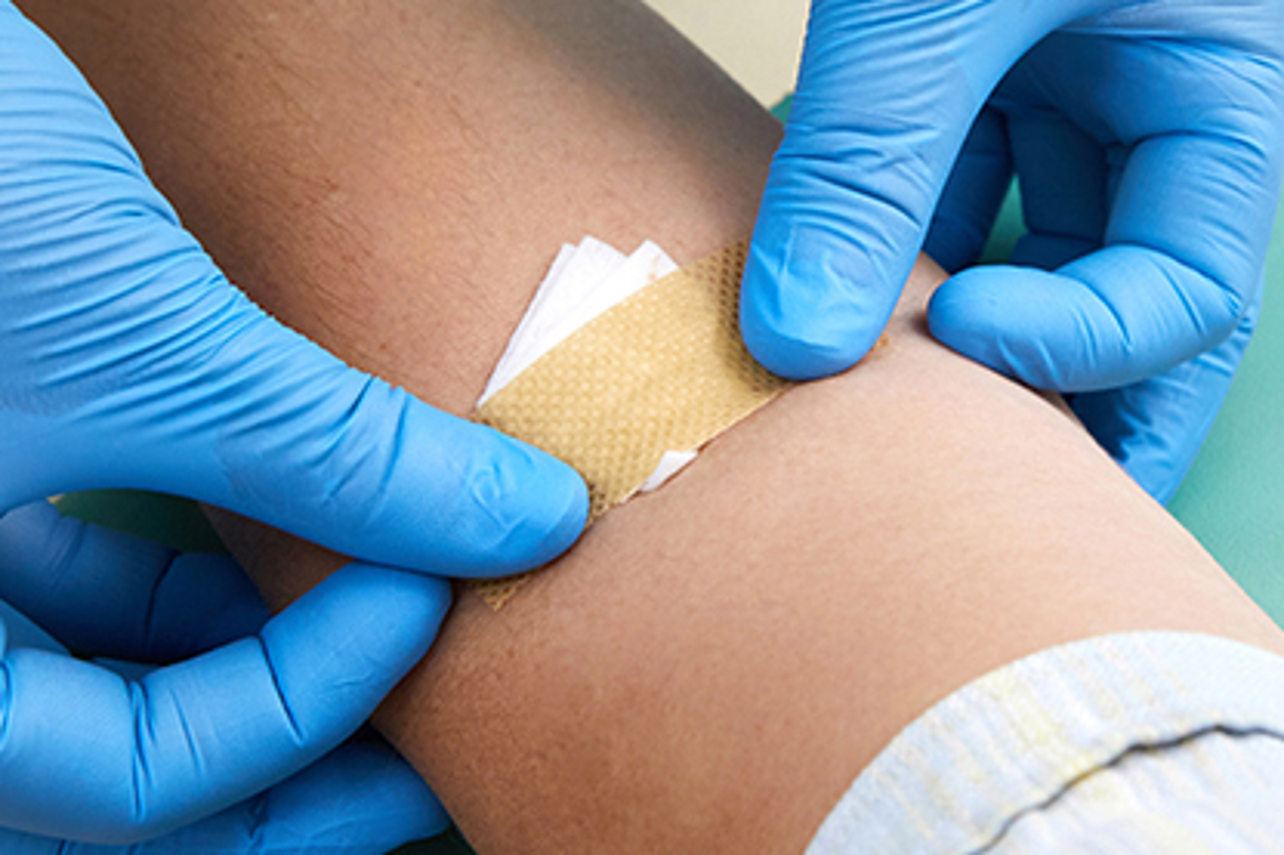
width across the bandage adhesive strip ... 2.4 centimetres.
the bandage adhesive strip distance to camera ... 24.7 centimetres.
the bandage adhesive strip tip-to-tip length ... 6.5 centimetres.
